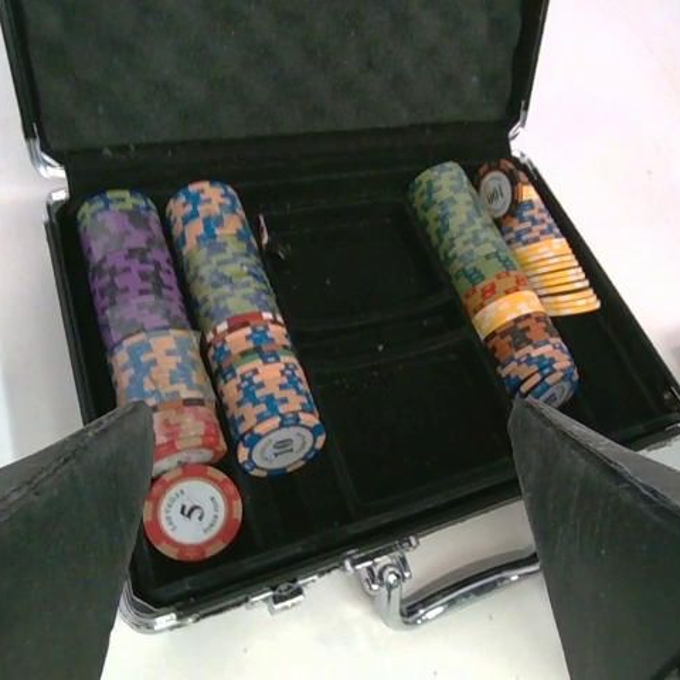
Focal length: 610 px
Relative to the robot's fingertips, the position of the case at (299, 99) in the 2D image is higher.
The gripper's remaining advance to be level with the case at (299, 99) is 0.242m.
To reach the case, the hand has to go left.
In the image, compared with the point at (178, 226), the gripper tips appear lower.
